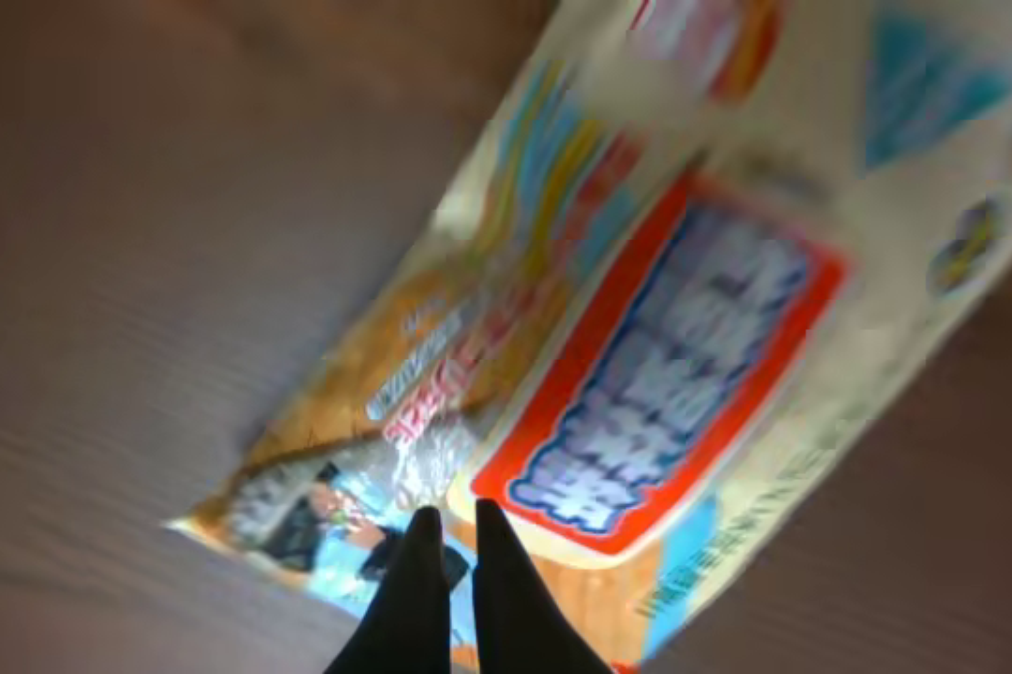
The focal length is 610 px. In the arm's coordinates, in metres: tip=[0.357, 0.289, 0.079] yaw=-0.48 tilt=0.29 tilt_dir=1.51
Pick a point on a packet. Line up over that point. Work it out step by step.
Packet: pixel (739, 212)
Spot straight below the gripper: (473, 422)
Error right in the picture ~ 0.063 m
Error up in the picture ~ 0.055 m
Picture right, in the arm's axes = (cos(yaw), sin(yaw)) = (cos(-0.48), sin(-0.48)) = (0.887, -0.462)
Picture up, in the arm's axes = (-sin(yaw), cos(yaw)) = (0.462, 0.887)
Move = error right * picture right + error up * picture up = 0.063 * (0.887, -0.462) + 0.055 * (0.462, 0.887) = (0.081, 0.020) m
Target = tip + move = (0.357, 0.289) + (0.081, 0.020) = (0.438, 0.309) m
Length of the move = sqrt(0.081**2 + 0.020**2) = 0.083 m
Lined up to begin with (within 0.02 m)? 0.083 >= 0.02, so no
